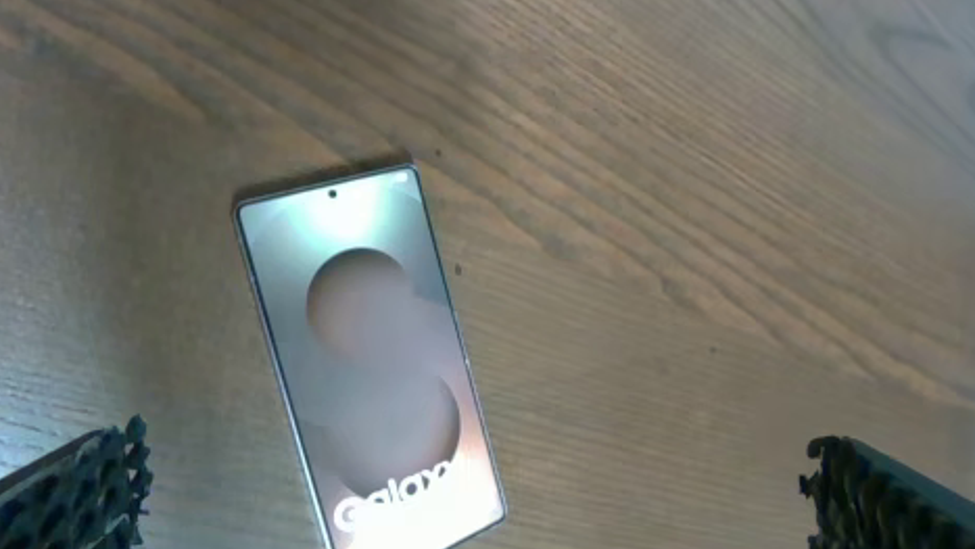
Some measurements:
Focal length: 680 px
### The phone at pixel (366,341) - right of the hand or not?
nope

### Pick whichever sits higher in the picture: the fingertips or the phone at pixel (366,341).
In the picture, the phone at pixel (366,341) appears higher than the fingertips.

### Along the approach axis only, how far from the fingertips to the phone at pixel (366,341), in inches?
About 6.1 in along the axis.

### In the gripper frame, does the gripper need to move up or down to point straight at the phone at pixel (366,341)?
Move the gripper down.

